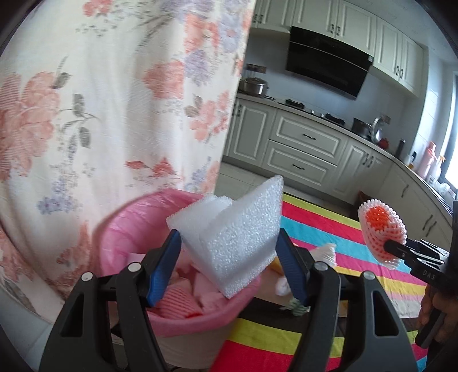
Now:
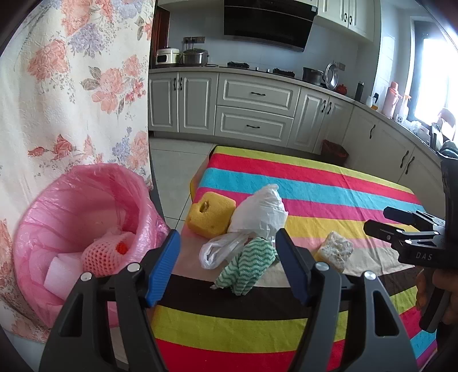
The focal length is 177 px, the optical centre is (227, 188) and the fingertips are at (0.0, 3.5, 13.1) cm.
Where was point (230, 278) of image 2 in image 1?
[296, 303]
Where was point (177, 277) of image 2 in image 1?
[256, 298]
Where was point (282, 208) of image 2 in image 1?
[334, 260]
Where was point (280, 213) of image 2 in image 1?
[332, 263]
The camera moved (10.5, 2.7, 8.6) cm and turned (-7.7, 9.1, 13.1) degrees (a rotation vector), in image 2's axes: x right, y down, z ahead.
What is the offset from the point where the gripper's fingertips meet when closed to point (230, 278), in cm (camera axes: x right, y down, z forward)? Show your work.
In image 1: (296, 303)
Lens distortion: too large to triangulate
Estimated depth: about 18.0 cm
Right of the camera: about 0.3 cm
Down from the camera: about 10.1 cm
Offset = (right, down, depth) - fingertips = (0.3, 10.1, 18.0) - (0.0, 3.5, 13.1) = (0.3, 6.6, 4.9) cm
Would the fingertips close on that exact spot? no
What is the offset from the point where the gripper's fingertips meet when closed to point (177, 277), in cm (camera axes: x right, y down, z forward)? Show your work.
In image 1: (256, 298)
Lens distortion: too large to triangulate
Estimated depth: about 19.5 cm
Right of the camera: about -6.3 cm
Down from the camera: about 11.1 cm
Offset = (right, down, depth) - fingertips = (-6.3, 11.1, 19.5) - (0.0, 3.5, 13.1) = (-6.3, 7.6, 6.4) cm
Would the fingertips close on that exact spot? no
